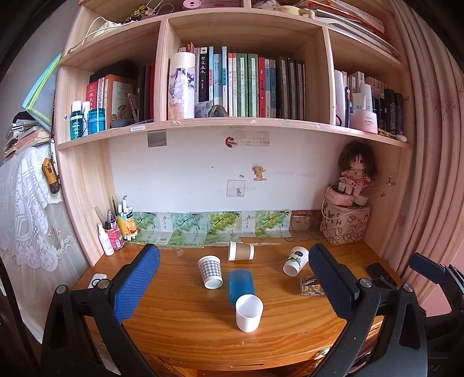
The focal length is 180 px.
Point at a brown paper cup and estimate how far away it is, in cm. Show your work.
Location: (240, 250)
Edge pixels: (228, 250), (254, 252)
Span in pixels = sqrt((254 - 228)**2 + (252 - 250)**2) = 26 px
True span ~ 8.7 cm
Distance = focal length * true span / span in pixels = 180 * 8.7 / 26 = 60.2 cm
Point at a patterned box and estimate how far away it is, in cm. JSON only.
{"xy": [344, 226], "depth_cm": 61.0}
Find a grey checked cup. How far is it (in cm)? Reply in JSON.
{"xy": [210, 272], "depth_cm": 46.8}
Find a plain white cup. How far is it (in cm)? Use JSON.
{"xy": [248, 313], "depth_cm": 30.9}
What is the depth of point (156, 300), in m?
0.409
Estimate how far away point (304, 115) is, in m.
0.464
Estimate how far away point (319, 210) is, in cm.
74.5
